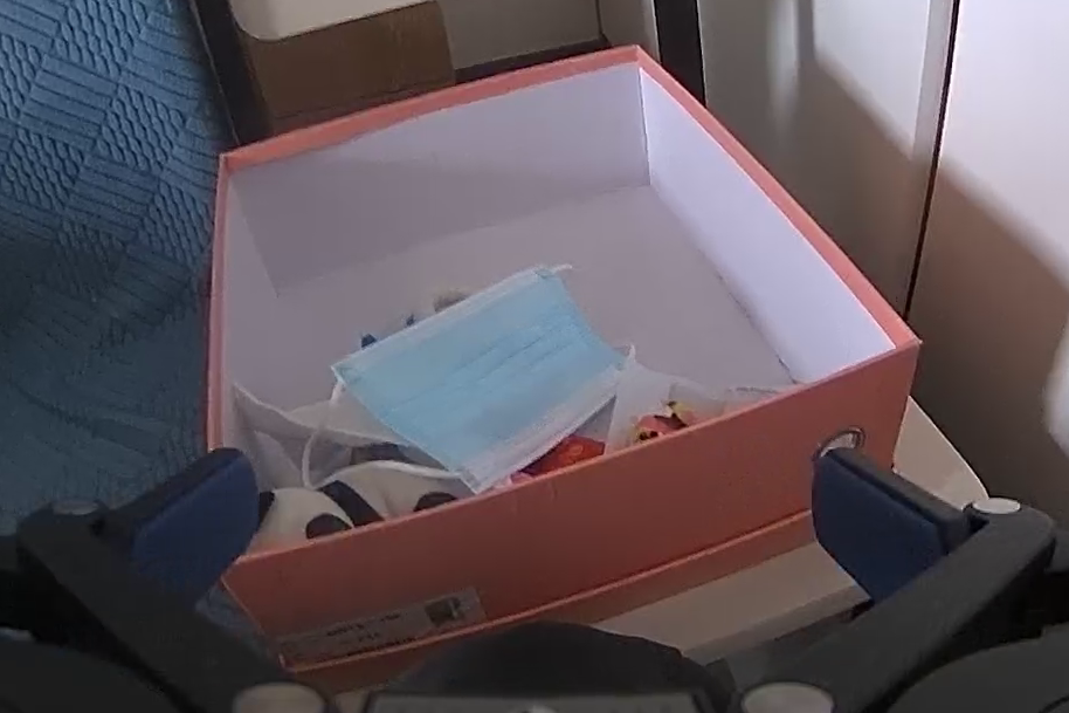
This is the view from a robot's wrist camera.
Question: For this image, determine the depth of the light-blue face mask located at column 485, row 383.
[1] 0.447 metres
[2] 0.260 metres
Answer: [1] 0.447 metres

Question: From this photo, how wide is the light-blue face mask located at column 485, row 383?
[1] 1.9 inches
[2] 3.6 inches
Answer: [2] 3.6 inches

